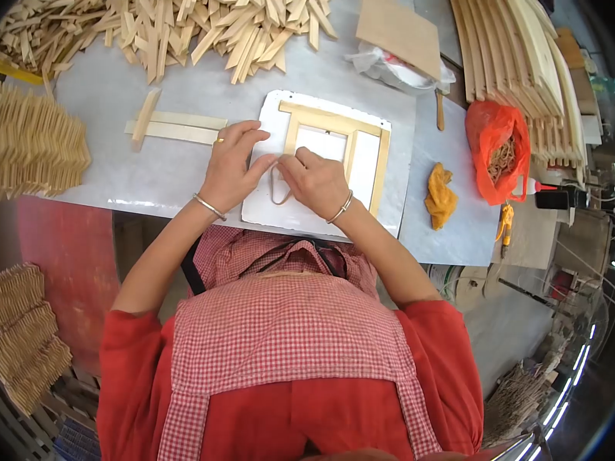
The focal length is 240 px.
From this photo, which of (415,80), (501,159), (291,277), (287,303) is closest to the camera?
(287,303)

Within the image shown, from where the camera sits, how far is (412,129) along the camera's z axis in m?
0.409

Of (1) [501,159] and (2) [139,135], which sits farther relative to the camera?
(1) [501,159]

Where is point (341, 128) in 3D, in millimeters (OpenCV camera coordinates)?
(58, -169, 364)

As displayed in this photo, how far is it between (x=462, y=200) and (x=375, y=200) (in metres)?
0.279

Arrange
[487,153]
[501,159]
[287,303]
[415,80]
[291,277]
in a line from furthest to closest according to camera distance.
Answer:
1. [501,159]
2. [487,153]
3. [415,80]
4. [291,277]
5. [287,303]

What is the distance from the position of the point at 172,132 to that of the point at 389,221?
411 mm

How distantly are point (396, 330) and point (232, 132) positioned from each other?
0.319 m

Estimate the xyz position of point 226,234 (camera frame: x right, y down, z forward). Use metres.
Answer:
(-0.144, 0.007, 0.404)

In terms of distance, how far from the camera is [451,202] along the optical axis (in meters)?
0.420

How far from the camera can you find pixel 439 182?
0.416 m

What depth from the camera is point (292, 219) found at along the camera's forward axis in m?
0.378

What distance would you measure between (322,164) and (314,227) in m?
0.124

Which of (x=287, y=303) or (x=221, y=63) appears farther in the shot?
(x=221, y=63)

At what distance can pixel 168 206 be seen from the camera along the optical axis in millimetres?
332

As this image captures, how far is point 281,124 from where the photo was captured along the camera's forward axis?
0.340 meters

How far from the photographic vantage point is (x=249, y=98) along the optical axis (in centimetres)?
32.8

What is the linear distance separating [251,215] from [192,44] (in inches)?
12.68

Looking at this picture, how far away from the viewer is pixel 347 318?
0.211 metres

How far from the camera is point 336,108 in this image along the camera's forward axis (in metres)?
0.357

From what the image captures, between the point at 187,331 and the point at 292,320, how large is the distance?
0.101 meters

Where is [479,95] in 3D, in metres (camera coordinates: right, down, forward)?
(0.418, -0.321, 0.383)

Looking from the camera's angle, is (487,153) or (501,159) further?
(501,159)
